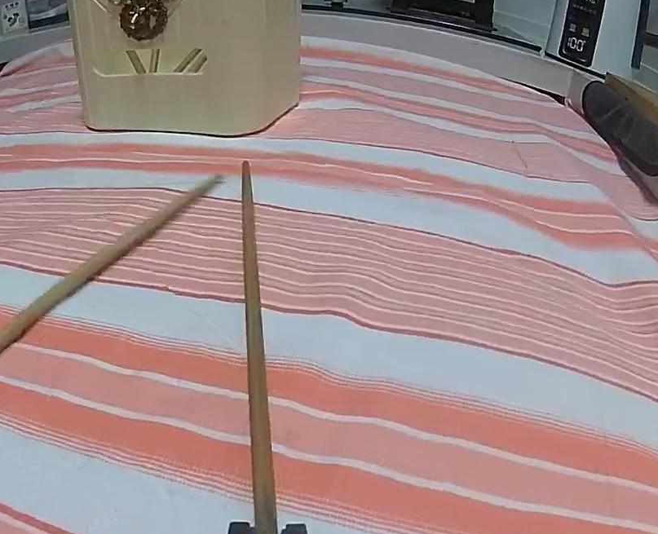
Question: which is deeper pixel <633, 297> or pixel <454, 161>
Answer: pixel <454, 161>

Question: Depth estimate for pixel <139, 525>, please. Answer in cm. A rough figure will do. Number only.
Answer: 11

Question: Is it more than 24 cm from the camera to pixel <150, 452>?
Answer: no

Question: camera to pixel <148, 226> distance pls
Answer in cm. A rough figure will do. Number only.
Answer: 24

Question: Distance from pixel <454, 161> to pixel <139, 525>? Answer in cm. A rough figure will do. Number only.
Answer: 30

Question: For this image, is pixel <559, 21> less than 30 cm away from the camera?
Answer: no

